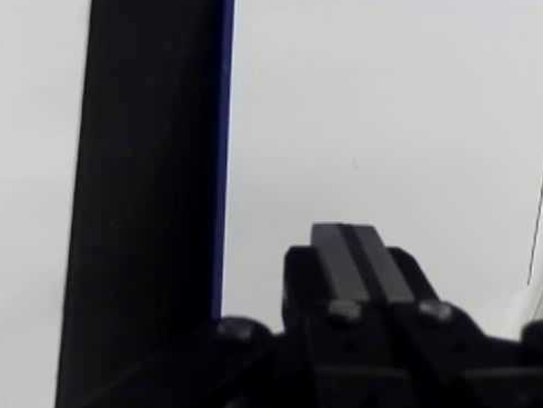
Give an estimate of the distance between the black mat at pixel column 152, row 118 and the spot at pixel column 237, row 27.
0.045 m.
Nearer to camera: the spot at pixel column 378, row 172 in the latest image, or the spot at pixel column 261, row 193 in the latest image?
The spot at pixel column 261, row 193 in the latest image.
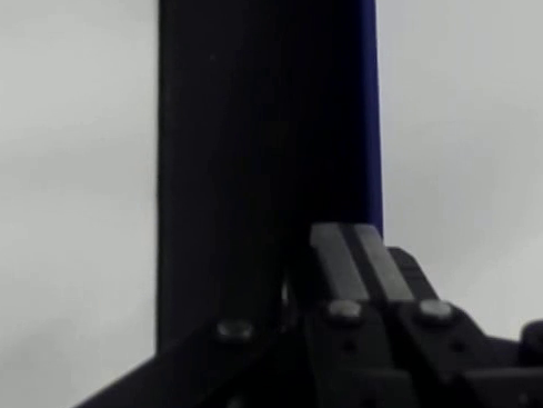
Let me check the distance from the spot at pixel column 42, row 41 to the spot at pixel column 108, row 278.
0.066 m.
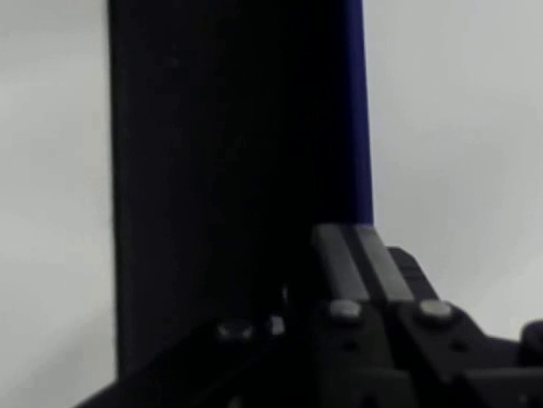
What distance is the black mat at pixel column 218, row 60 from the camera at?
0.172 m.
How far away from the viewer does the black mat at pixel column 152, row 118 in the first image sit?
0.271 m.
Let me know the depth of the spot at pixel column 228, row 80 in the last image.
0.177 m.
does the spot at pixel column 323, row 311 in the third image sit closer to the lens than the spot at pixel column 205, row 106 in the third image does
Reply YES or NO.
YES.
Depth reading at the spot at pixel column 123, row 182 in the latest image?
0.163 m.
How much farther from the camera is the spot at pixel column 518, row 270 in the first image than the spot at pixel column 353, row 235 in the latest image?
0.314 m.
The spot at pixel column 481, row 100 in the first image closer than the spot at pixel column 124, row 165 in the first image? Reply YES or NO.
NO.
